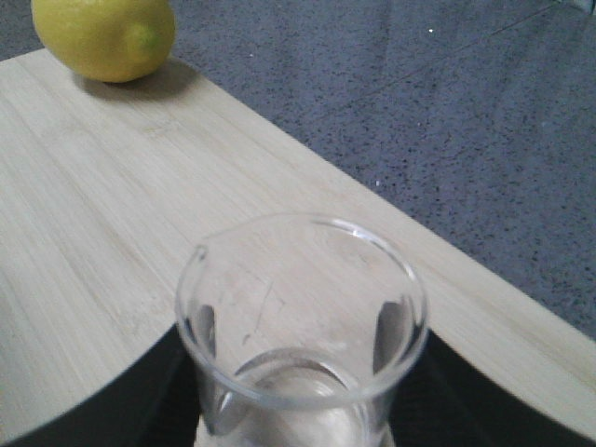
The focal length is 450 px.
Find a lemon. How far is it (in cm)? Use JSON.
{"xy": [110, 41], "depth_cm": 22.7}
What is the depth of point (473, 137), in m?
0.262
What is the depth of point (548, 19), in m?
0.379
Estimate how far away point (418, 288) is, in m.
0.159
